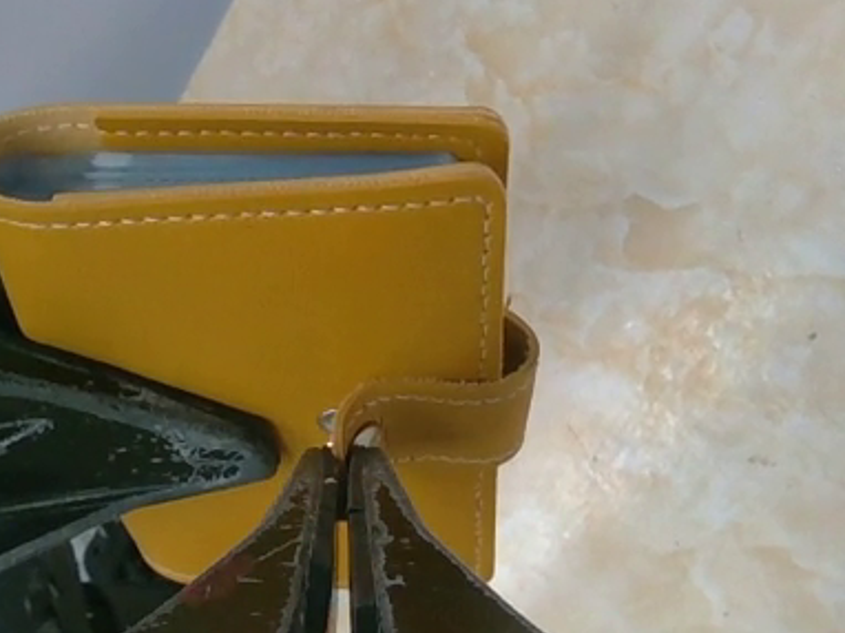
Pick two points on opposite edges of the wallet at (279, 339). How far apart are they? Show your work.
Actual size ≈ 7.8 cm
Endpoints: (29, 336), (534, 343)
Size in pixels = √((534 − 29)² + (343 − 336)²) = 505 px
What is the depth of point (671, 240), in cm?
35.3
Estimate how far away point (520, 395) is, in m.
0.149
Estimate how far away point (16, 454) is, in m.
0.156
